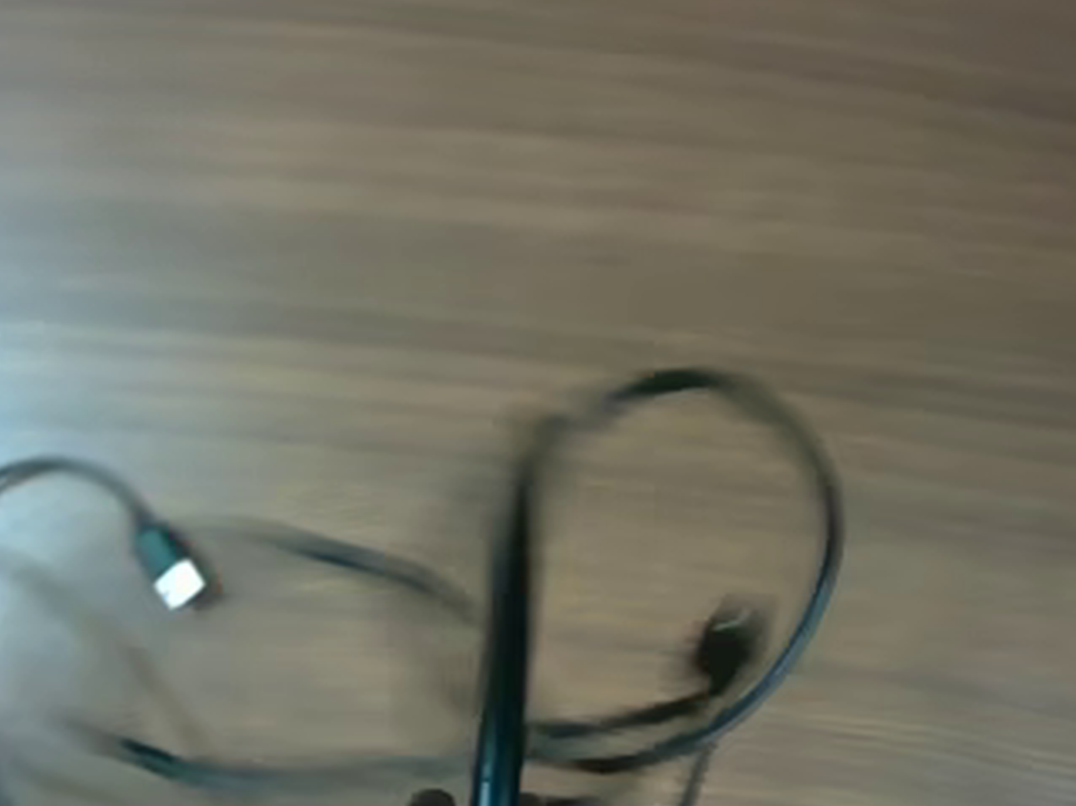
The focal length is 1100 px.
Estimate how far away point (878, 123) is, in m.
0.425
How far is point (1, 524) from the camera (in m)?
0.399
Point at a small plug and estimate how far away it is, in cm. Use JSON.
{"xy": [160, 548], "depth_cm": 39.4}
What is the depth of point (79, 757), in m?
0.378
